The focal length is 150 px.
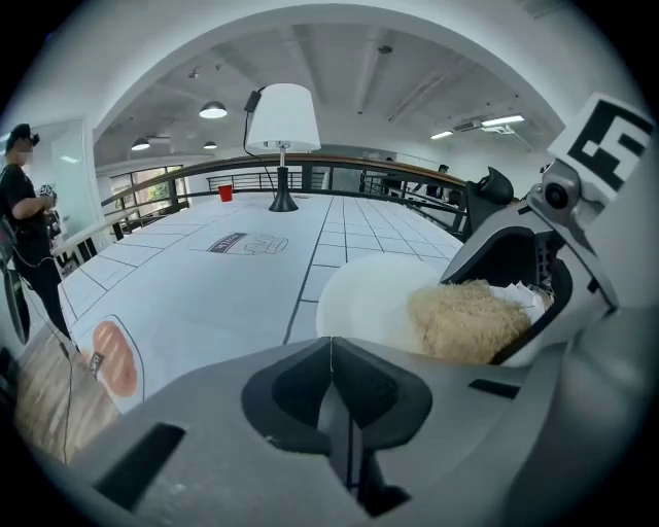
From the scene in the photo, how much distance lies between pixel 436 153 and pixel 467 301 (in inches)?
289.53

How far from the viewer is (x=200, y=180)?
4.607 meters

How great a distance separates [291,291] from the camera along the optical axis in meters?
0.166

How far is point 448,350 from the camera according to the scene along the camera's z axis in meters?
0.068

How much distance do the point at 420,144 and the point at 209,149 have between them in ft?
25.443

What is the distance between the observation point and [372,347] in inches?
3.52

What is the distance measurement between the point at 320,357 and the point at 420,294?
8.8 centimetres

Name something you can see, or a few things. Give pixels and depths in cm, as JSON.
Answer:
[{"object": "white lamp", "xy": [282, 135], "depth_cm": 31.6}, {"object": "scrubber", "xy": [466, 321], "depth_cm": 6.9}, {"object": "red cup", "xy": [224, 191], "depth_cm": 57.9}]

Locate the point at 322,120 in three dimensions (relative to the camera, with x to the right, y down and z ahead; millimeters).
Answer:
(-250, -4644, 4086)

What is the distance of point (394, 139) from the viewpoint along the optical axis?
448.4 centimetres

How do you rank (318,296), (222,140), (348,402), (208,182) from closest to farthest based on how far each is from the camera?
1. (348,402)
2. (318,296)
3. (222,140)
4. (208,182)

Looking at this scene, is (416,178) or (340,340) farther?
(416,178)

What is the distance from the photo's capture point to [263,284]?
171 millimetres

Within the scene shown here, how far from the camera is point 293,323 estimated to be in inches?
5.14

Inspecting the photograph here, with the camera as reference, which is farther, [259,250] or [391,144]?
[391,144]

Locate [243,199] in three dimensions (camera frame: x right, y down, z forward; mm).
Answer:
(-417, -303, 664)

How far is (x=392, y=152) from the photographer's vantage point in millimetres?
4848

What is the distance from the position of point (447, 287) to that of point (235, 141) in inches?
267.25
